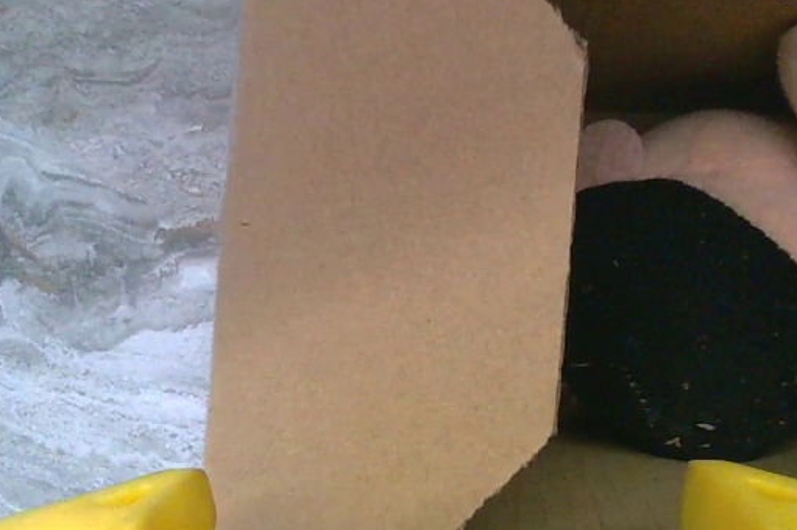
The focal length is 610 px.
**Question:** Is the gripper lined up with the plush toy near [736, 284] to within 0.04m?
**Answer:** nope

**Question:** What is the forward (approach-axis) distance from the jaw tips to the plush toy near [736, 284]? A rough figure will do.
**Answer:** approximately 3in

